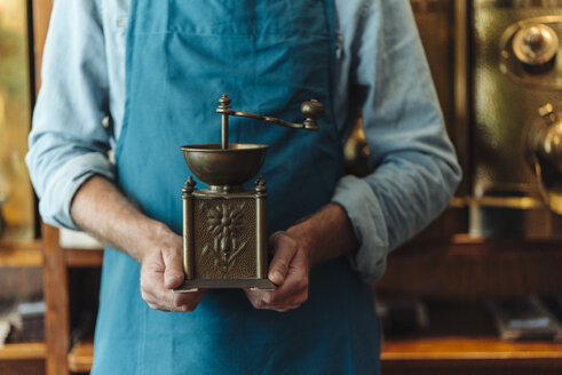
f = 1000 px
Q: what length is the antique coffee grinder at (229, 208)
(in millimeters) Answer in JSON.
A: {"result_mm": 210}
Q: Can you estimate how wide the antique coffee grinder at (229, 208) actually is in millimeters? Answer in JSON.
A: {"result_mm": 101}
